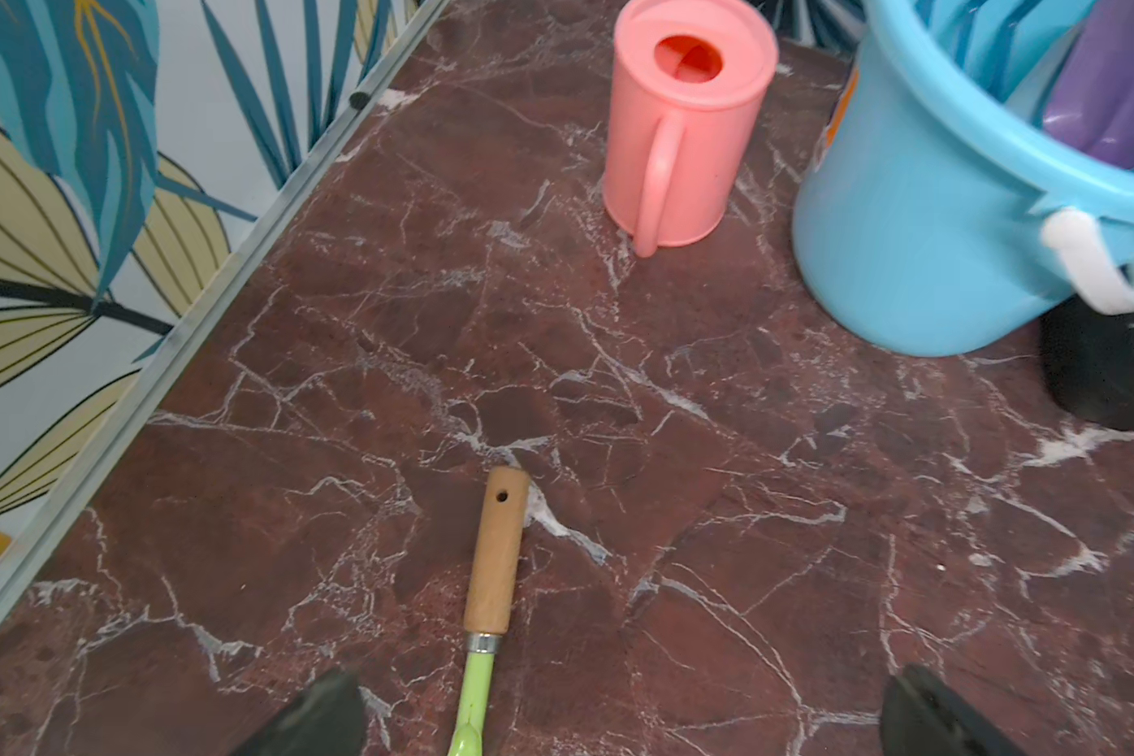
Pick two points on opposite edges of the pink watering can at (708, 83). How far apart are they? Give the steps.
Physical size ≈ 8.7 cm
Edges: (613, 77), (766, 88)
Size in the image = √((766 − 613)² + (88 − 77)²) = 153 px
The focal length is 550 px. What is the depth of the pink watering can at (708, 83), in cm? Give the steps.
Depth = focal length × physical size ÷ size in the image = 550 × 8.7 ÷ 153 = 31.3 cm
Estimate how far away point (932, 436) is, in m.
0.38
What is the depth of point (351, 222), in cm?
41.0
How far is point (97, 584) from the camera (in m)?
0.29
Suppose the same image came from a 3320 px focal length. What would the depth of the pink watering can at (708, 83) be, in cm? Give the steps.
Depth = focal length × physical size ÷ size in the image = 3320 × 8.7 ÷ 153 = 188.8 cm
